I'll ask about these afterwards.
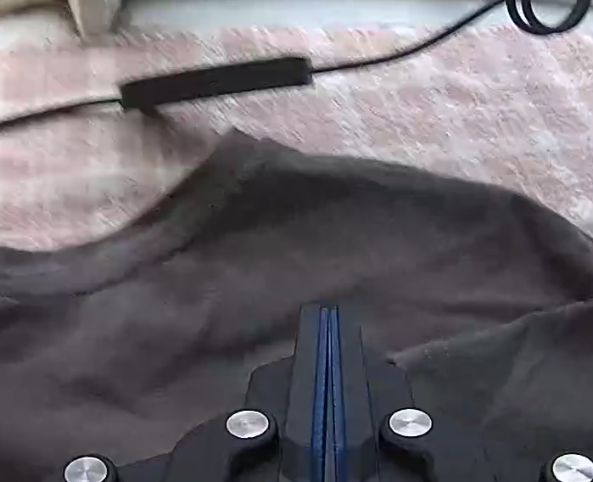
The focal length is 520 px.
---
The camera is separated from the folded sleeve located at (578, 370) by sixteen centimetres.
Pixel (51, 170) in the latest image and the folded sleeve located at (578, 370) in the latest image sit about twenty centimetres from each other.
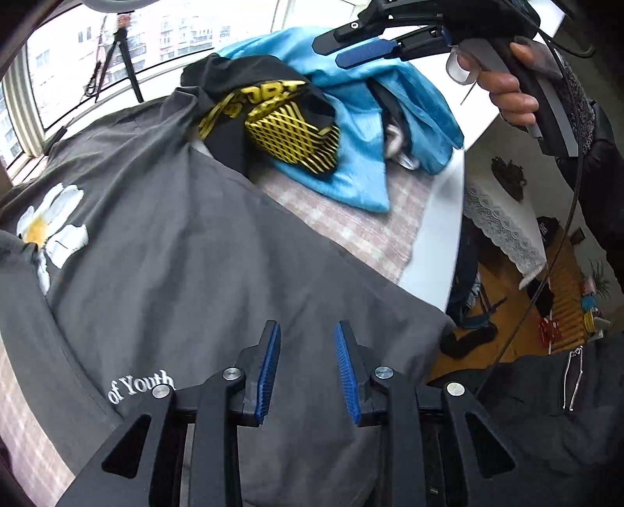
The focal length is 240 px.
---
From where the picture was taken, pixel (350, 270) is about twenty-two centimetres away.
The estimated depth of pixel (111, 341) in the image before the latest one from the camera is fifteen centimetres.
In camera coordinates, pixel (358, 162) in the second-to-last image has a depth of eighteen centimetres.
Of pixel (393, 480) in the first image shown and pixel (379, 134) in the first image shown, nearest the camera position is pixel (393, 480) in the first image shown.
